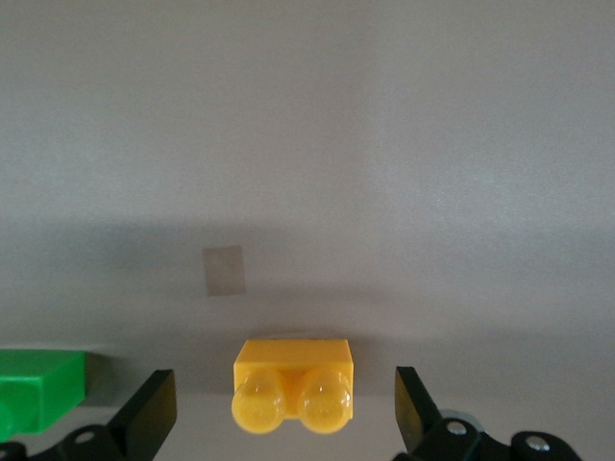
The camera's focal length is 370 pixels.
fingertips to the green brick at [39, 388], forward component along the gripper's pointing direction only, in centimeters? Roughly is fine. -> Still 3 centimeters.
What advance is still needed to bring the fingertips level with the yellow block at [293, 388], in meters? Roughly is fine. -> 0.03 meters ahead.
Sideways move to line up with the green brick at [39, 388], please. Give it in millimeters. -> That's 131 millimeters to the left.
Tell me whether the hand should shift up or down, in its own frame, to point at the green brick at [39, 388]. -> Go down.
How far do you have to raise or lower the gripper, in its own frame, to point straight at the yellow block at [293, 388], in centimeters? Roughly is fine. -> Shift 2 centimeters down.
